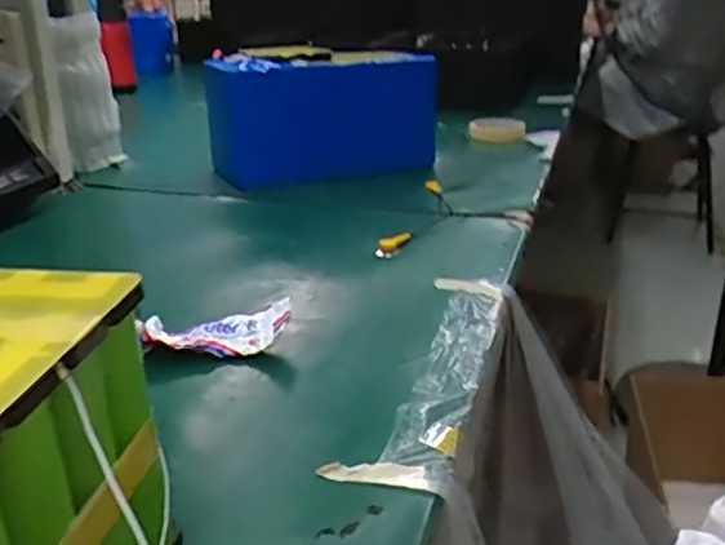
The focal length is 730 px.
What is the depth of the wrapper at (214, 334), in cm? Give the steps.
Edge pixels: (139, 338), (290, 318)
Physical size ≈ 11.2 cm
Size in the image = √((290 − 139)² + (338 − 318)²) = 152 px
Depth = focal length × physical size ÷ size in the image = 730 × 11.2 ÷ 152 = 53.8 cm
